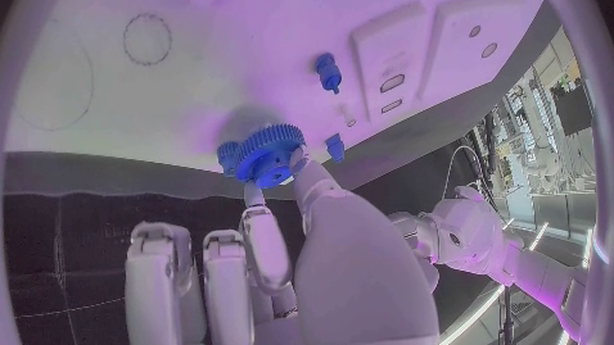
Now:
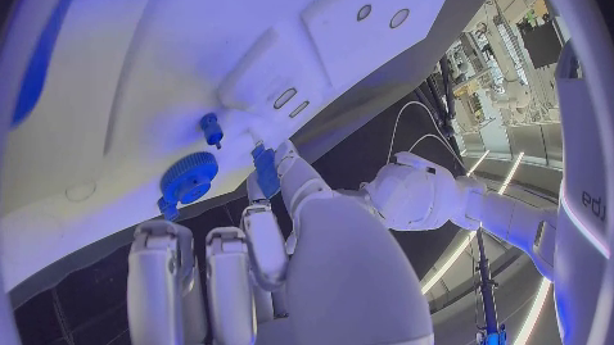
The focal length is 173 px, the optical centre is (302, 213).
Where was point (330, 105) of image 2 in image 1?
[404, 122]
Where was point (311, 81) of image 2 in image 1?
[413, 80]
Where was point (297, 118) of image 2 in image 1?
[384, 117]
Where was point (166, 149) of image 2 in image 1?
[271, 65]
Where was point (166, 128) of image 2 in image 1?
[291, 33]
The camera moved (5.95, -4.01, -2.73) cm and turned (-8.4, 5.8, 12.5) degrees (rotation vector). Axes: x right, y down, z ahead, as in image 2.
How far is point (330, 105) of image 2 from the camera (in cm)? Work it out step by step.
In image 1: (404, 122)
Lens distortion: too large to triangulate
Estimated depth ≈ 24.3 cm
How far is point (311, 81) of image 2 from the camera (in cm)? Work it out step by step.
In image 1: (413, 80)
Lens distortion: too large to triangulate
Estimated depth ≈ 14.6 cm
